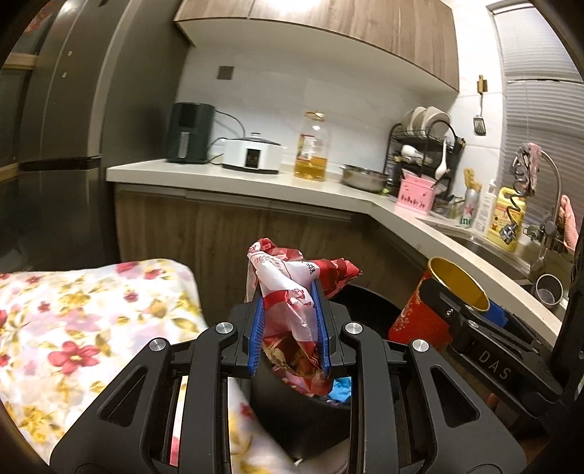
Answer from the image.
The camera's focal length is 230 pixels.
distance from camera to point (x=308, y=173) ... 102 centimetres
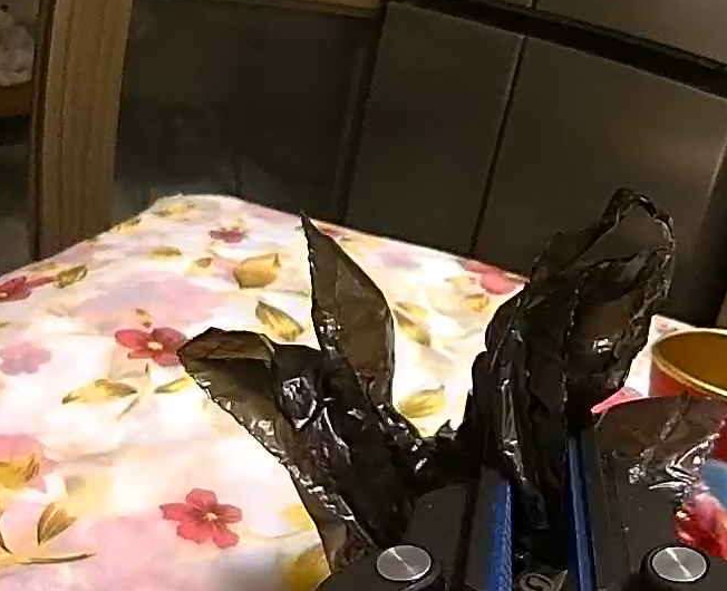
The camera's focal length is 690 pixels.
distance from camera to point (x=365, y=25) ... 127 centimetres
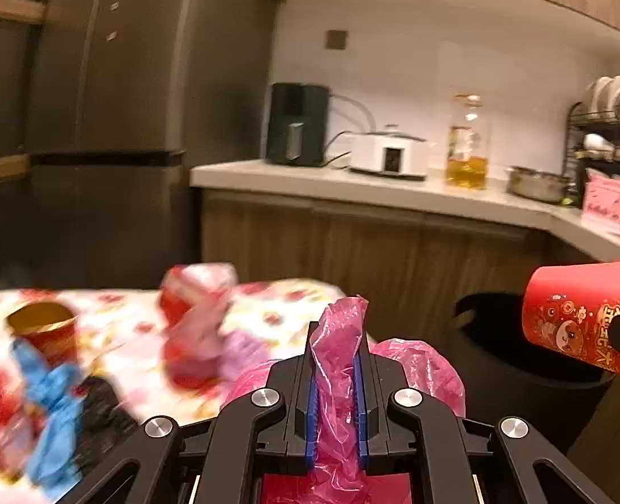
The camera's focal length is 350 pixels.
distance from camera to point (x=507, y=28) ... 104 centimetres
